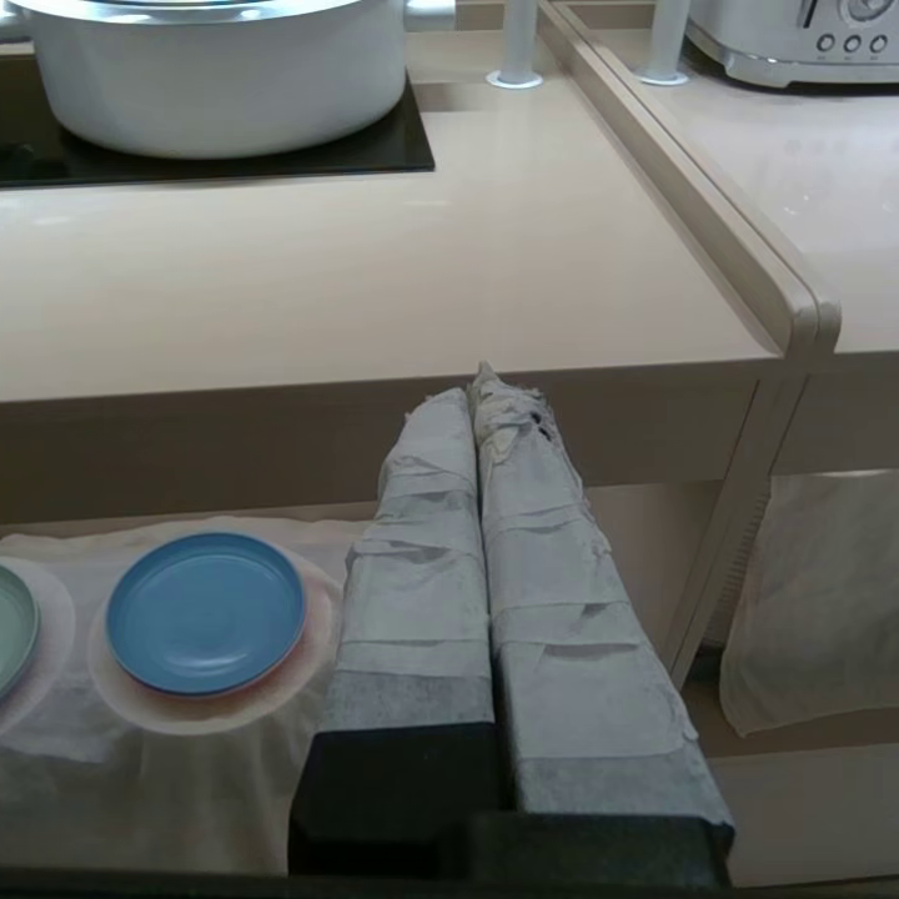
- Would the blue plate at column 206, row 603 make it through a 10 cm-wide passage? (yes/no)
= no
